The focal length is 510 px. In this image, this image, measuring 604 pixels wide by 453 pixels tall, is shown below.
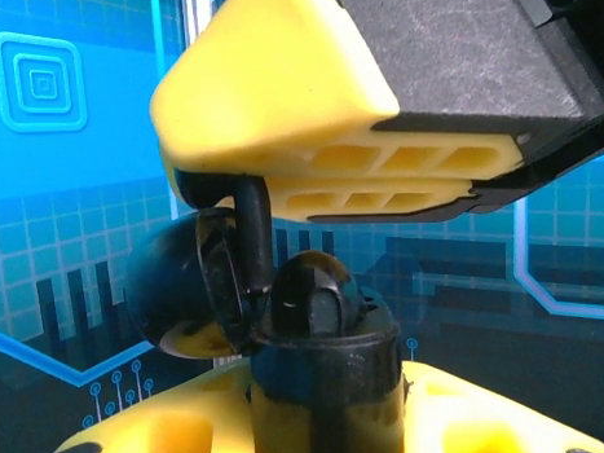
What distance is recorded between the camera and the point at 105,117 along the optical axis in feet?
2.313

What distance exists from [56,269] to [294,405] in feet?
2.198

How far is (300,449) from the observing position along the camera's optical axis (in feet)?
0.213

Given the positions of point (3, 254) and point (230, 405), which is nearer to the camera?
point (230, 405)

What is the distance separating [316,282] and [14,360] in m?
0.661

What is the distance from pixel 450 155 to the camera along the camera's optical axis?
8.7 centimetres

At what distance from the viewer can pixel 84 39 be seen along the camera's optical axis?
0.671m

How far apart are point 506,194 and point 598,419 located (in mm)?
701

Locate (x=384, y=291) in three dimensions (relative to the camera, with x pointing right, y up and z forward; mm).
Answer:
(129, -101, 779)

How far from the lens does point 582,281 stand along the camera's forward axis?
638 mm

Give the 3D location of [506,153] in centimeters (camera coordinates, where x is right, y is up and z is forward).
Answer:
(3.6, 1.3, 8.7)

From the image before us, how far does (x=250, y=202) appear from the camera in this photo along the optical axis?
8.8 cm

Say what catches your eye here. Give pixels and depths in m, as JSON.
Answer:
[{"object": "black charging case", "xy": [325, 377], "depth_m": 0.060}]

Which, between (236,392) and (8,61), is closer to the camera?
(236,392)

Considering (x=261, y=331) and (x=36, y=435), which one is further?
(x=36, y=435)

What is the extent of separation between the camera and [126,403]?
0.760m

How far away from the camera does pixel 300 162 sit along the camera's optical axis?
0.274ft
